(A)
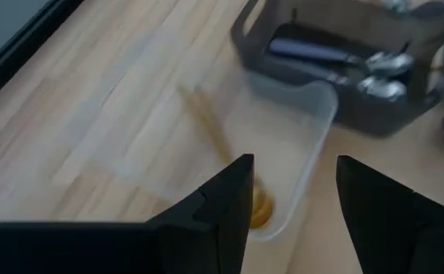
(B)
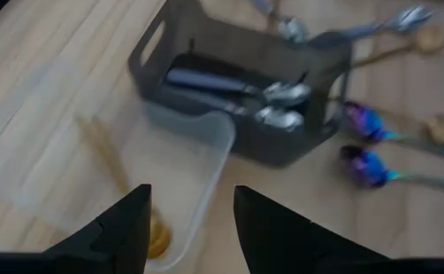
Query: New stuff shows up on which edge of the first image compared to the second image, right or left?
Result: left
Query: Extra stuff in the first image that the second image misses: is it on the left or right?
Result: left
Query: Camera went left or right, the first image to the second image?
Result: right
